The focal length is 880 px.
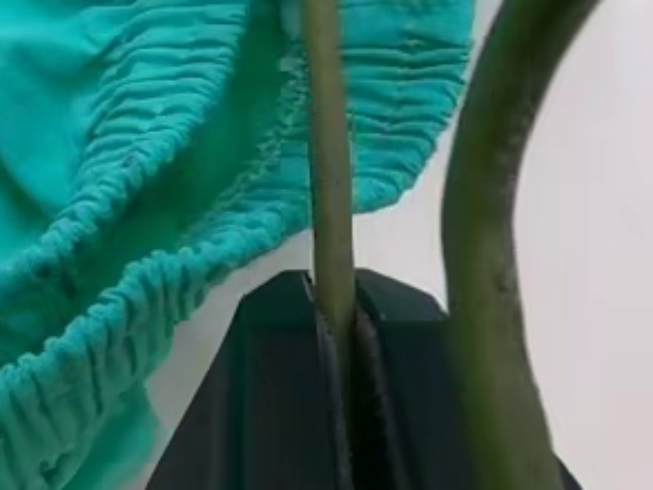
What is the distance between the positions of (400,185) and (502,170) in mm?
49

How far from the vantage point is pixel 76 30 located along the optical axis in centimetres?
11.4

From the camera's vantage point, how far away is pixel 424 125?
11.2 centimetres

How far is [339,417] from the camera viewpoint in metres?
0.070

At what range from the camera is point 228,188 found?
0.359 feet

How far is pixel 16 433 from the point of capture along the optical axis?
84 millimetres

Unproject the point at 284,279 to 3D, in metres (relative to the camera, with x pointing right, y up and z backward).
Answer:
(-0.004, -0.003, -0.084)

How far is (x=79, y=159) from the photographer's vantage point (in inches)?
4.40

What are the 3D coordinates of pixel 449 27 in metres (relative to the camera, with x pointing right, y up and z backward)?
(0.015, 0.027, -0.110)

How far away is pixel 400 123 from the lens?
0.111m

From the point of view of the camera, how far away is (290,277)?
0.277 feet

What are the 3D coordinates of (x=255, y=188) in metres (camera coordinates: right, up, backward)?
(-0.009, 0.007, -0.108)

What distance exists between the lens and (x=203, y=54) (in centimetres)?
11.0

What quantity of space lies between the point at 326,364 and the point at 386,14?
0.178ft

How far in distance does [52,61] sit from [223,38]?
2.3cm
